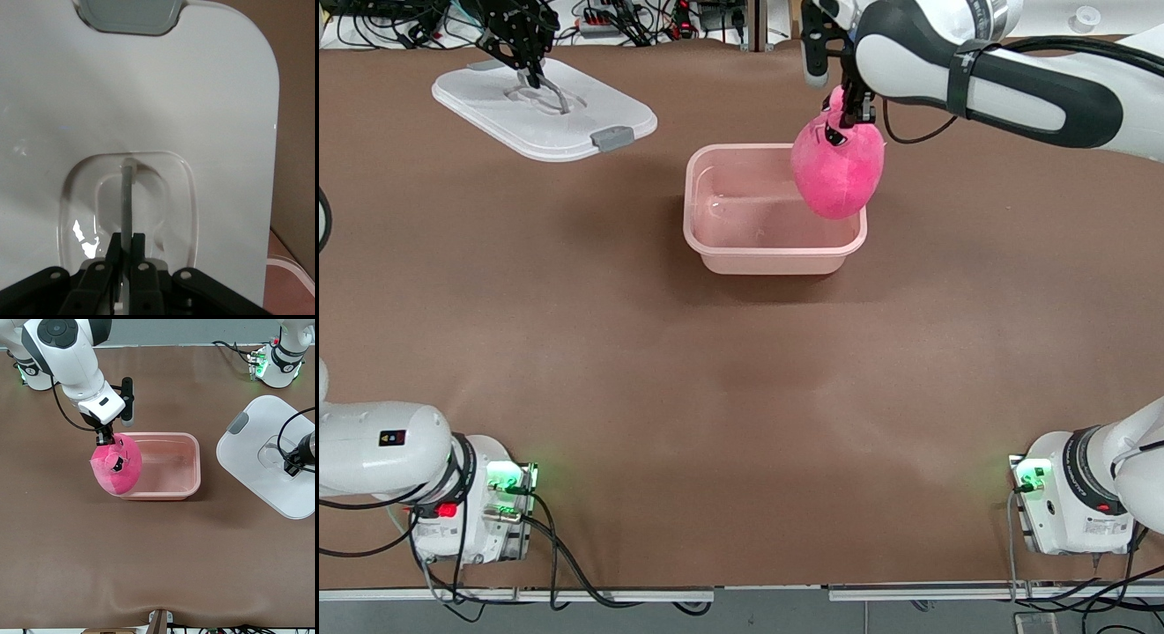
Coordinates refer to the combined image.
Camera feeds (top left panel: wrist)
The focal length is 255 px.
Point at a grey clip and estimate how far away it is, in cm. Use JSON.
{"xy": [129, 17], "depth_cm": 15.5}
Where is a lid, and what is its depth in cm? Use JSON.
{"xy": [103, 92], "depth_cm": 15.6}
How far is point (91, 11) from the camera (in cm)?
14.6
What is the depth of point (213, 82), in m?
0.17
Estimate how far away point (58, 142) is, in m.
0.16
